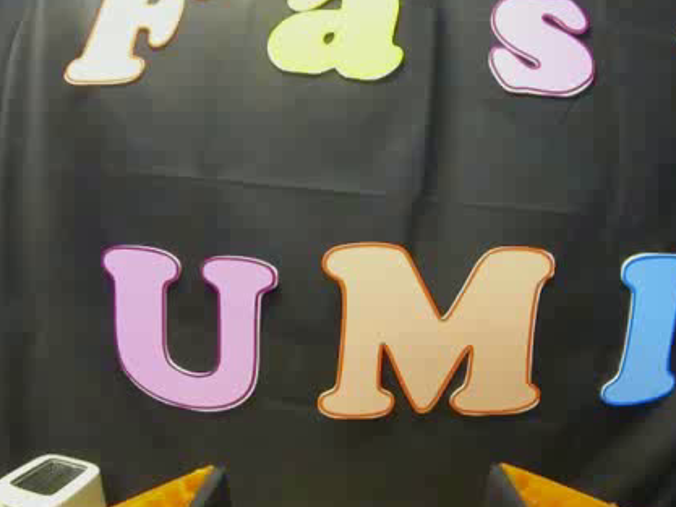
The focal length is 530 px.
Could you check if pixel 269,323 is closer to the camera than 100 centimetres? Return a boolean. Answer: True
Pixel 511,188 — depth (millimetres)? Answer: About 756 millimetres
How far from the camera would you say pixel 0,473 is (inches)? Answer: About 31.0 inches
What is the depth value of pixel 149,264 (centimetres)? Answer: About 78.2 centimetres
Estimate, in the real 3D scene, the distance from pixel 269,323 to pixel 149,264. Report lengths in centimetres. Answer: About 21.8 centimetres
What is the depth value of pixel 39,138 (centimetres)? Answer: About 80.2 centimetres
